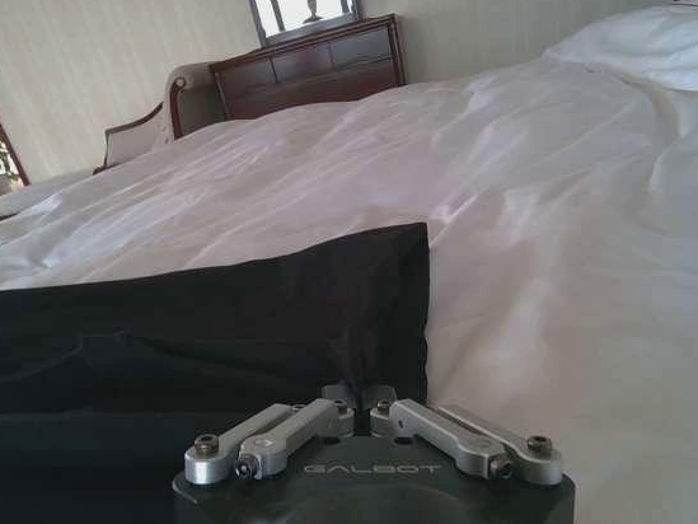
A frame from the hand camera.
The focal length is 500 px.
the point at (139,132) depth (from camera) - 367.5cm.
the point at (352,186) vs the point at (151,374) farther - The point at (352,186).
greater camera distance (the point at (146,181), the point at (530,420)) - The point at (146,181).
range to the point at (387,185) - 57.3cm.
depth to the point at (399,190) - 55.7cm.
distance from the point at (387,185) to the point at (151,374) - 37.3cm.
